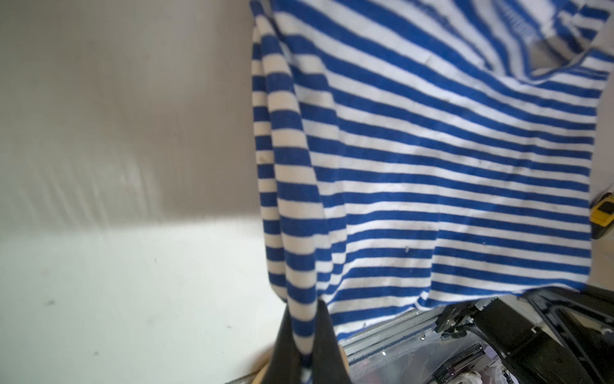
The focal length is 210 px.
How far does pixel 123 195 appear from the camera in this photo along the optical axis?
86mm

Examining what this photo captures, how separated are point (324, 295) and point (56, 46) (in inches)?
4.49

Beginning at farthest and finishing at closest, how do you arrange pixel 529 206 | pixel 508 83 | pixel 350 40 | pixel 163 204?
pixel 529 206 > pixel 508 83 > pixel 163 204 > pixel 350 40

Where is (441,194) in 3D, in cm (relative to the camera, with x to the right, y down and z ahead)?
(7.8, 0.1, 12.4)

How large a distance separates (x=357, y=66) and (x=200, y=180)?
78mm

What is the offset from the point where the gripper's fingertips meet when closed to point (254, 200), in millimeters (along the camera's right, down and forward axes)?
(-26, -46, 16)

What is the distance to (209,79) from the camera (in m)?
0.077

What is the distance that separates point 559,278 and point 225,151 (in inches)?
8.09

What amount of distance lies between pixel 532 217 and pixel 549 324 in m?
0.070

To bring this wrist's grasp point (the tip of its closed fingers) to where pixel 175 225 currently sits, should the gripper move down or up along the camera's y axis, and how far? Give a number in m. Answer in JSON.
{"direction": "up", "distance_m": 0.036}

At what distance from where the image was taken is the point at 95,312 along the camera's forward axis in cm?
10.8

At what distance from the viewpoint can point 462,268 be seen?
0.128m

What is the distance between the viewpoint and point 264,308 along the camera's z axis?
0.527ft

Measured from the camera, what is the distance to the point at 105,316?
11.1 cm

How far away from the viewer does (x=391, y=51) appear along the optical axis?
0.266ft

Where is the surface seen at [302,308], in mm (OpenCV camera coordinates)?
(-1, 34, 67)

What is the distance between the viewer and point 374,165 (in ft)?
0.331

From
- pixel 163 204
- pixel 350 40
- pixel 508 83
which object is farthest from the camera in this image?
pixel 508 83

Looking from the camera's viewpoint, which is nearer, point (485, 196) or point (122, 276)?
point (122, 276)

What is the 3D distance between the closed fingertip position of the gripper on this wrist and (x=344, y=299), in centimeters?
2.3

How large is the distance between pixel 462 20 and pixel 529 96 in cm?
8.3

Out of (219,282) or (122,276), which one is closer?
(122,276)

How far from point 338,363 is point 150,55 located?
4.18 inches

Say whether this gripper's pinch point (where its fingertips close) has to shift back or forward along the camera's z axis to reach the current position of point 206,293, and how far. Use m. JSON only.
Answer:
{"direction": "forward", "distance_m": 0.036}

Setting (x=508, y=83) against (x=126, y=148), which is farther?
(x=508, y=83)

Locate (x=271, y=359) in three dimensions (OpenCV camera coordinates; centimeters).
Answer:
(-1.0, 4.6, 6.3)

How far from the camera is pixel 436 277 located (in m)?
0.125
